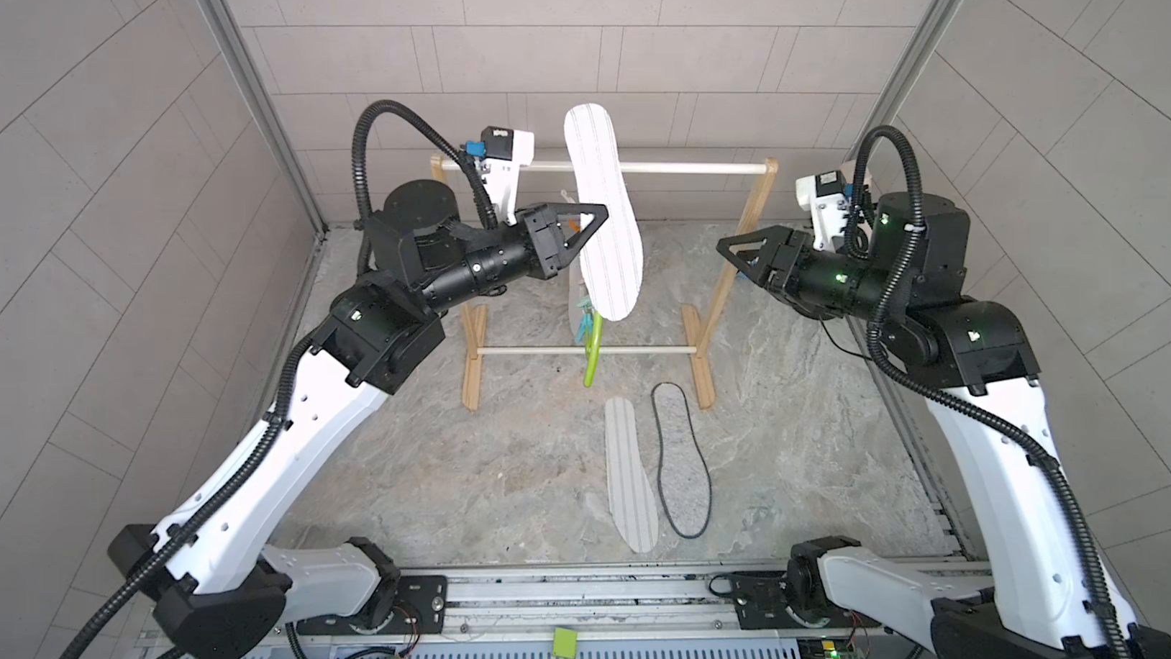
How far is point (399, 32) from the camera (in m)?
0.93
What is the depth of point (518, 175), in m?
0.49
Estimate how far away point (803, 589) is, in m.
0.66
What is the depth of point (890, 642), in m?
0.70
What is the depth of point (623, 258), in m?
0.55
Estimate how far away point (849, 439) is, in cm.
89.8
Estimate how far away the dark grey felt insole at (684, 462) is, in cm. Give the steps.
Physical span ~ 24.9 cm
Edge pixels: (678, 385), (689, 539)
Apparent span = sqrt((689 - 678)**2 + (539 - 385)**2) = 154 px
Focal length ~ 530 px
Depth = focal length * physical span / apparent span = 530 * 24.9 / 154 = 85.7 cm
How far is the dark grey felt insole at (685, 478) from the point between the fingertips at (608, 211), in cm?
53.1
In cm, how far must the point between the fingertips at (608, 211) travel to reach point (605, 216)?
0.8
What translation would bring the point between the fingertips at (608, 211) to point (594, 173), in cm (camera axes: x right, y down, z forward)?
-1.4, -3.8, -0.4
